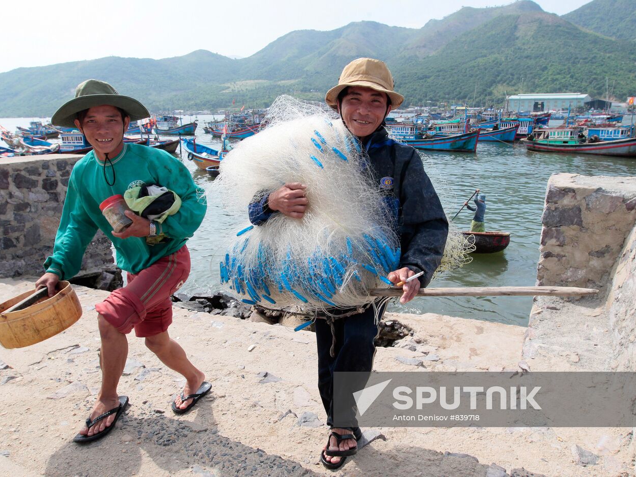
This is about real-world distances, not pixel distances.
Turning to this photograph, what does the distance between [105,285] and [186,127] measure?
155ft

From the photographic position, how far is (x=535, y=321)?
11.2 ft

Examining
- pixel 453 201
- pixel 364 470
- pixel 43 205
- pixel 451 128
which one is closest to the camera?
pixel 364 470

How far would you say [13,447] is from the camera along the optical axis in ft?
6.60

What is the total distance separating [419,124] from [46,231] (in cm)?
4467

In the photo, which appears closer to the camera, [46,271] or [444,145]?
[46,271]

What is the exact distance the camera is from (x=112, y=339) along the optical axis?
1.99 meters

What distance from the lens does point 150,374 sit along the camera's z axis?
110 inches

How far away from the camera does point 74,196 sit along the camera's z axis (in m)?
2.24

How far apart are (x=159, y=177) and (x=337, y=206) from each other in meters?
0.98

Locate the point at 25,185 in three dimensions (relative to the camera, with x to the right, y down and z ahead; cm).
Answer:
(-386, -70, 539)

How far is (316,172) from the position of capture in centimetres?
185

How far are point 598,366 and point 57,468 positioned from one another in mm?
3231

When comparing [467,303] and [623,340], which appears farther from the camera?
[467,303]

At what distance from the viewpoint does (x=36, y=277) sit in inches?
210

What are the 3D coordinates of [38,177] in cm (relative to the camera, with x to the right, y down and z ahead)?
(-375, -82, 547)

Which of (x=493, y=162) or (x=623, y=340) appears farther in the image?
(x=493, y=162)

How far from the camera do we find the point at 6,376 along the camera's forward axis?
2.60m

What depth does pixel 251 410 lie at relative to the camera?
2464mm

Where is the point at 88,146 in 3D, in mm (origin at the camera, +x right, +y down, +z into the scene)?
(-12299, -4908, 21964)

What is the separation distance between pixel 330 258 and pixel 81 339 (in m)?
2.62

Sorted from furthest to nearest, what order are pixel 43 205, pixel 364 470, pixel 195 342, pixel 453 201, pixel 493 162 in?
pixel 493 162, pixel 43 205, pixel 195 342, pixel 453 201, pixel 364 470

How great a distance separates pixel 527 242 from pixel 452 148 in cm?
2348
